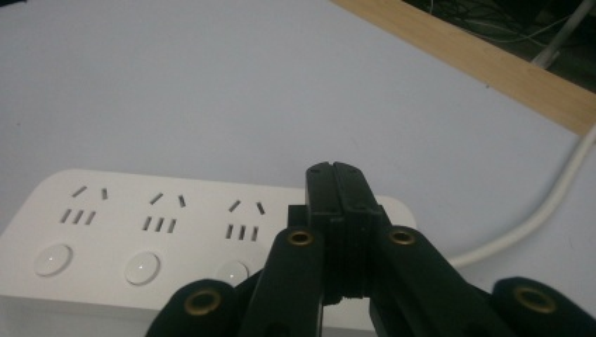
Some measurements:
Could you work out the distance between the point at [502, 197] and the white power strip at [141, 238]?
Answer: 22.5cm.
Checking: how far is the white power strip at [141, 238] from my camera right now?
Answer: 15.1cm.
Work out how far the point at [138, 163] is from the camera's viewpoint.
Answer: 21.4cm.
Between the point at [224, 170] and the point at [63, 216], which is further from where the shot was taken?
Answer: The point at [224, 170].
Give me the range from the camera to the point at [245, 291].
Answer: 6.4cm.
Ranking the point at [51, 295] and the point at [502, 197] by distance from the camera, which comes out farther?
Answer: The point at [502, 197].
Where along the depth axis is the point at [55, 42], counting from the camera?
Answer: 29.3cm.
